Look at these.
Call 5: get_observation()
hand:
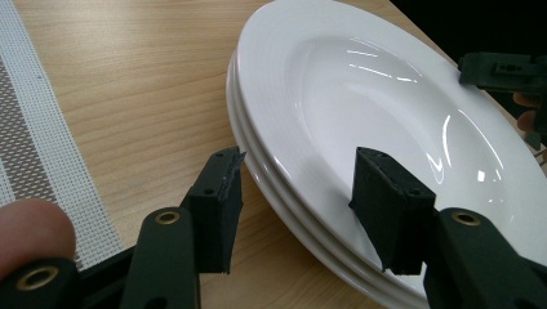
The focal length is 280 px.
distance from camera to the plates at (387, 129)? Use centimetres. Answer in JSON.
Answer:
{"value_cm": 20.2}
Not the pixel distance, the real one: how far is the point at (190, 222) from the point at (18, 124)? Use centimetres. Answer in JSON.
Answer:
{"value_cm": 11.6}
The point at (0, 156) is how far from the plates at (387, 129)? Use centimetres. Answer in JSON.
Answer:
{"value_cm": 21.4}
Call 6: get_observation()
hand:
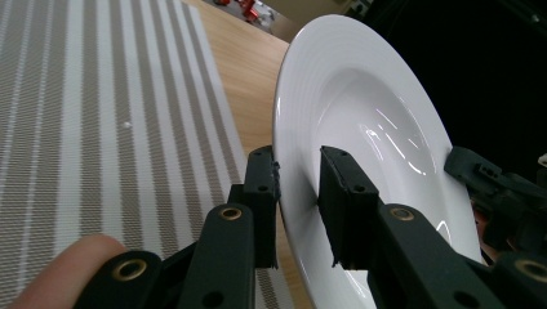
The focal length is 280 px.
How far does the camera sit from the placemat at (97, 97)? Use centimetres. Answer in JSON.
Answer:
{"value_cm": 21.8}
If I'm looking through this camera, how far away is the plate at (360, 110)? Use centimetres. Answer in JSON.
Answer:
{"value_cm": 20.1}
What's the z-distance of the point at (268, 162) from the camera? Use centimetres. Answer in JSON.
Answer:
{"value_cm": 9.0}
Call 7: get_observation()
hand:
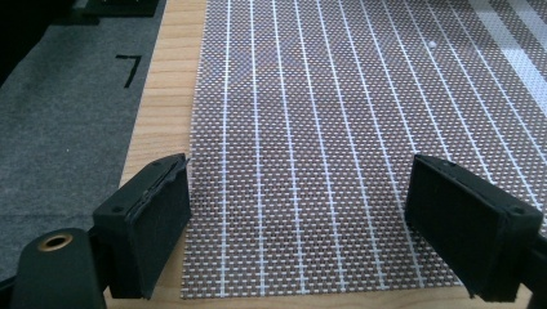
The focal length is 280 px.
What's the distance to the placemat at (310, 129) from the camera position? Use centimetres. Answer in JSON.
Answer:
{"value_cm": 11.9}
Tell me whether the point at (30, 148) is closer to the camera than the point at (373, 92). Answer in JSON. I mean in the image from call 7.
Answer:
{"value": false}
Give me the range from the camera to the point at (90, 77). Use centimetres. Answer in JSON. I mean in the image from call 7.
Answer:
{"value_cm": 95.7}
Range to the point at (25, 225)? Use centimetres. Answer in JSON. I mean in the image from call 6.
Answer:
{"value_cm": 14.8}
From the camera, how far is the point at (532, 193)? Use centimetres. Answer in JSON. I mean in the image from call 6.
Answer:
{"value_cm": 20.1}
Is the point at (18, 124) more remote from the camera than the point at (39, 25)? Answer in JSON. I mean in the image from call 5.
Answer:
{"value": false}
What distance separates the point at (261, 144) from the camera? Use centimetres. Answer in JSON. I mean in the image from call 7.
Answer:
{"value_cm": 11.5}
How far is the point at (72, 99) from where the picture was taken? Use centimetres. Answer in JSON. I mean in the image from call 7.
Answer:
{"value_cm": 90.9}
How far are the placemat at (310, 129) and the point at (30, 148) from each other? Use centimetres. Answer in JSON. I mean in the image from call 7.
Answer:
{"value_cm": 101.5}
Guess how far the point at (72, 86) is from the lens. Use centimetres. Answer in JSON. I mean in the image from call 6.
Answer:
{"value_cm": 21.0}
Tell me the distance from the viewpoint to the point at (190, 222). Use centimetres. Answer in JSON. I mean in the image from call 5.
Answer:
{"value_cm": 6.4}
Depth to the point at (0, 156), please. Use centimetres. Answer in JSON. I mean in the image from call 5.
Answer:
{"value_cm": 11.5}
